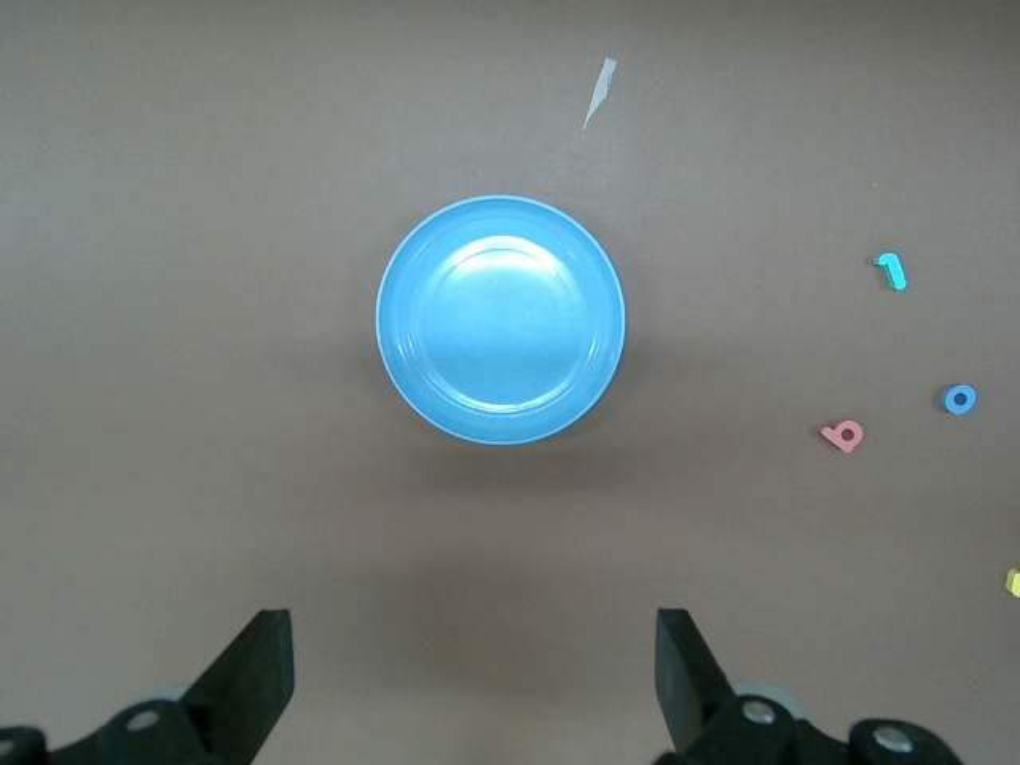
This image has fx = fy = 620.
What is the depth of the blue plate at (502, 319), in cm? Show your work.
Real span ≈ 19.8 cm
Edge pixels: (376, 320), (625, 320)
Span in the image = 625 − 376 = 249 px
Distance = focal length × real span / span in the image = 620 × 19.8 / 249 = 49.3 cm
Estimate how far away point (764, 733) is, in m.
0.099
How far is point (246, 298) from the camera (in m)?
0.517
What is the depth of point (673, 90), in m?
0.475
